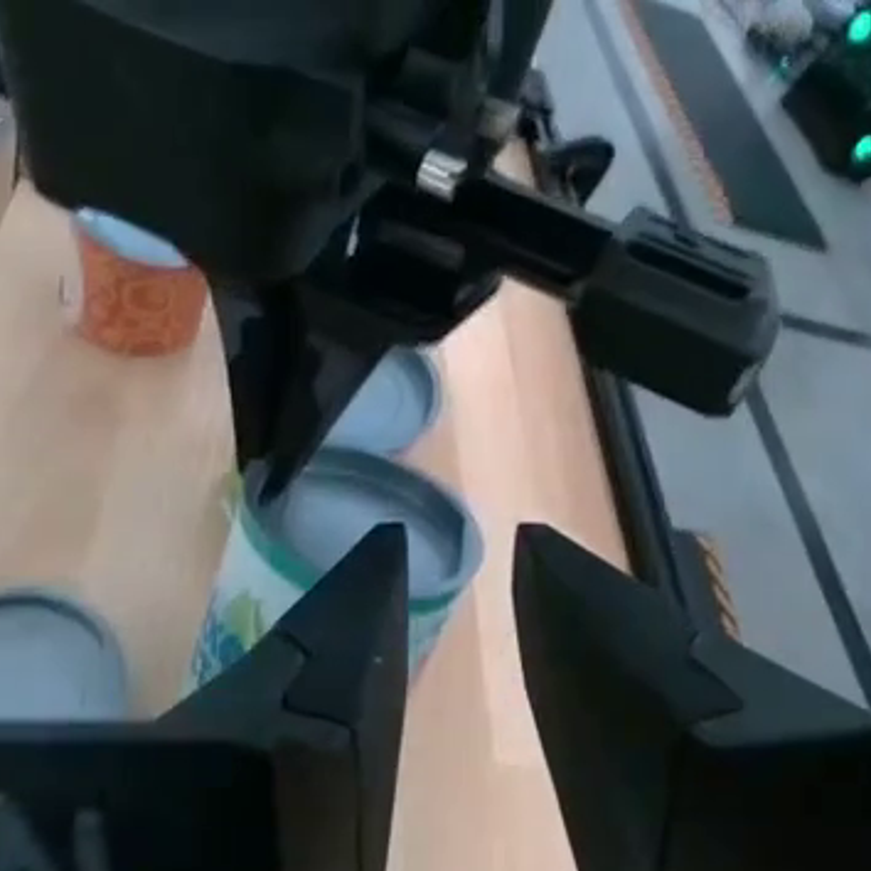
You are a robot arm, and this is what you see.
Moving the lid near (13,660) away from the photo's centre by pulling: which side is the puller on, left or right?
Left

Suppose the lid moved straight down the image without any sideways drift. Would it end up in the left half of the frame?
Yes

